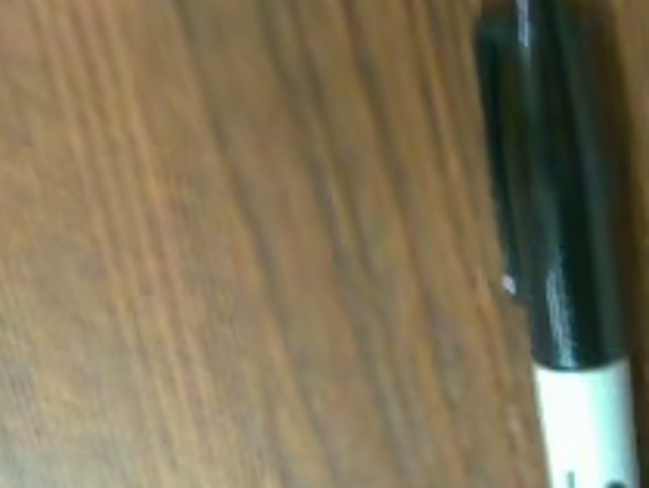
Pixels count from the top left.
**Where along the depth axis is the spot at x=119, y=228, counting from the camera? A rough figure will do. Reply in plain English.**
It's about 6 inches away.

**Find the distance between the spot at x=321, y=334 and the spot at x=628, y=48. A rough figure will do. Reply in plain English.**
I get 2 inches.

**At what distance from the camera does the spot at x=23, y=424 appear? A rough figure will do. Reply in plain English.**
I'd estimate 6 inches.

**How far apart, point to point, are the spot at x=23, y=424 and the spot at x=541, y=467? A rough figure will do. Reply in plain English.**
roughly 3 inches

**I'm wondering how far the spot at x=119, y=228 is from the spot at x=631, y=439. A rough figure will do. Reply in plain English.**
About 3 inches.

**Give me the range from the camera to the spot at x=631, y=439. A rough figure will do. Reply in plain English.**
Maybe 6 inches.

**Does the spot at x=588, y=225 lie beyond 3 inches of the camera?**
yes

